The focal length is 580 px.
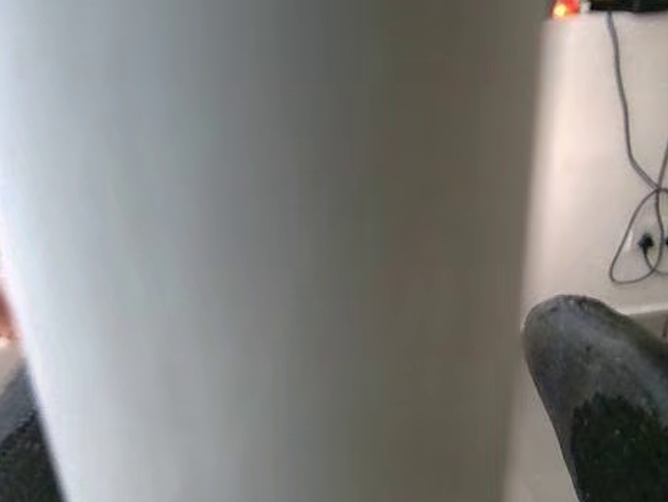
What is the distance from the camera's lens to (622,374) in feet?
0.250

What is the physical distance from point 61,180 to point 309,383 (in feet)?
0.091

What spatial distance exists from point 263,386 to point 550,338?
0.052 meters

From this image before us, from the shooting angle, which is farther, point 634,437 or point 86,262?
point 634,437

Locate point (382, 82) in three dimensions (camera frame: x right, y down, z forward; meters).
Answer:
(0.004, -0.012, 0.042)

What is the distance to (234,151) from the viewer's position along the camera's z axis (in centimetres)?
4.3

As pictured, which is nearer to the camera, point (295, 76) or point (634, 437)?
point (295, 76)

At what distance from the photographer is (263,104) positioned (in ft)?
0.134

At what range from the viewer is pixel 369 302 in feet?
0.168

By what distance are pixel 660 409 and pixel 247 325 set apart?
51 mm

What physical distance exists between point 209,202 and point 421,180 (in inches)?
0.68

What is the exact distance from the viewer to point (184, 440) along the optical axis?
55 millimetres

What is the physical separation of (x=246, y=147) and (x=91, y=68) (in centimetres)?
1.4

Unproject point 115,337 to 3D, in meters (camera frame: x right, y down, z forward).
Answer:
(-0.020, 0.008, 0.052)

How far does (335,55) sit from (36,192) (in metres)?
0.028

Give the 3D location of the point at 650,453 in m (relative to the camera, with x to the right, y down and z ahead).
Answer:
(0.037, 0.024, 0.072)

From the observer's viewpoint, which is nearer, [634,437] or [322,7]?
[322,7]

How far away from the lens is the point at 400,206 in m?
0.048

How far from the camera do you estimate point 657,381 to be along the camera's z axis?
73 millimetres

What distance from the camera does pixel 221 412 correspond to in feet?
0.174

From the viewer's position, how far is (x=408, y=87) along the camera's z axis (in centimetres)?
4.3
